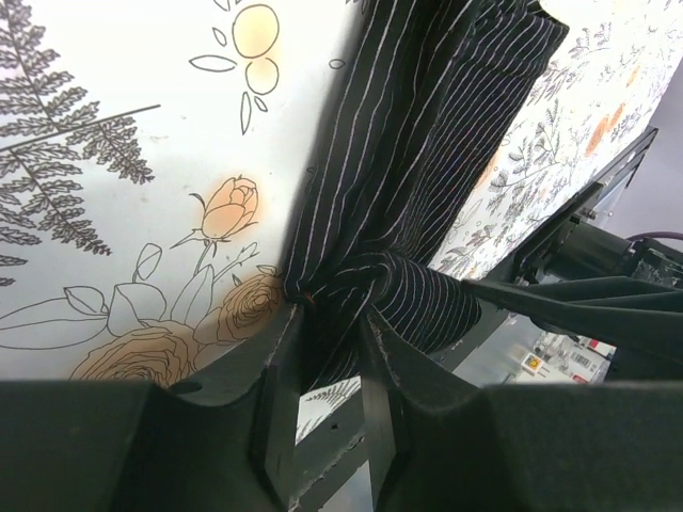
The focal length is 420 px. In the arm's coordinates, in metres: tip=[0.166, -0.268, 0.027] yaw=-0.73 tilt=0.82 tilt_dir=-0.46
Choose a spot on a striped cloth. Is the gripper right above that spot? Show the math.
Striped cloth: at (444, 72)
Where the gripper would land: (329, 310)
Gap right in the image ≈ 0.044 m
Gap up in the image ≈ 0.073 m
Image right, in the arm's axes = (cos(yaw), sin(yaw)) = (cos(-0.73), sin(-0.73)) = (0.745, -0.667)
Image up, in the arm's axes = (-sin(yaw), cos(yaw)) = (0.667, 0.745)
Move = gap right · image right + gap up · image up = 0.044 · (0.745, -0.667) + 0.073 · (0.667, 0.745) = (0.081, 0.025) m
Target = tip + move = (0.166, -0.268) + (0.081, 0.025) = (0.247, -0.243) m
Distance to move = √(0.081² + 0.025²) = 0.085 m
Lined up (within 0.02 m)? 0.085 ≥ 0.02, so no
